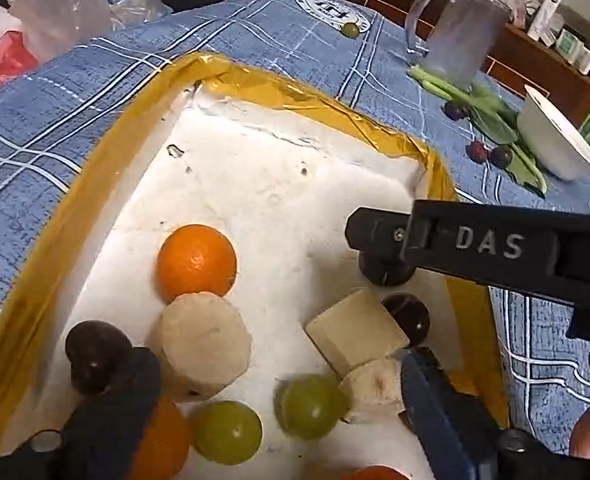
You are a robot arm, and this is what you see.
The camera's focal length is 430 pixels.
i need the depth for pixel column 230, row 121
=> Around 10.8 in
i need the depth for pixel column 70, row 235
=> Around 5.6 in
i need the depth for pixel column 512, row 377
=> Around 8.4 in
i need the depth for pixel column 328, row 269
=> Around 8.9 in
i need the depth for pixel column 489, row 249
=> Around 3.6 in
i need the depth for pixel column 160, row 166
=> Around 9.0 in
